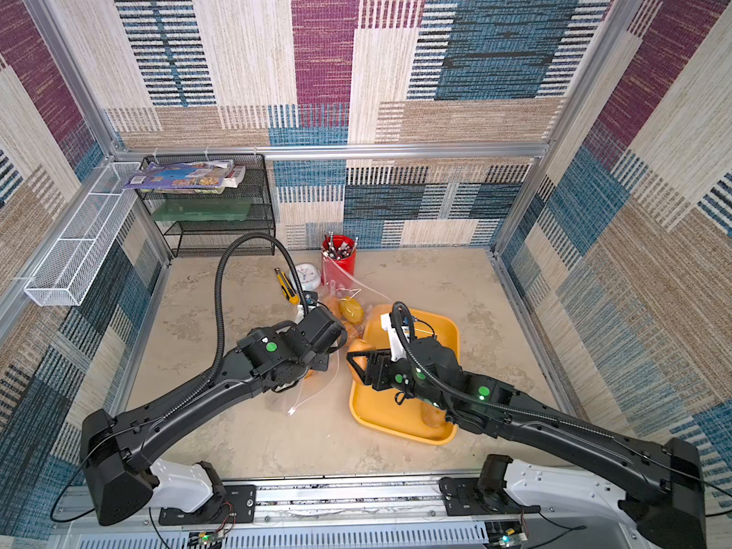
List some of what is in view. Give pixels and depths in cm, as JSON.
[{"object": "yellow lemon-like potato", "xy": [352, 311], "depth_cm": 95.9}, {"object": "aluminium front rail", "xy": [384, 513], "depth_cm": 74.2}, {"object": "black wire shelf rack", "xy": [209, 205], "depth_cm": 105.8}, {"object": "green tray in rack", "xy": [205, 209], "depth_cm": 98.3}, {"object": "red ribbed pen cup", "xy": [338, 251], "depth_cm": 101.3}, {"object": "colourful book on rack", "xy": [201, 176], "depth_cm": 83.2}]
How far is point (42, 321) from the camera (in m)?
0.71
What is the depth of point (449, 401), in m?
0.54
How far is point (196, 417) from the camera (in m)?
0.44
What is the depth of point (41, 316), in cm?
71.2
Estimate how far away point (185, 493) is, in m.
0.58
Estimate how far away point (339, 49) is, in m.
0.77
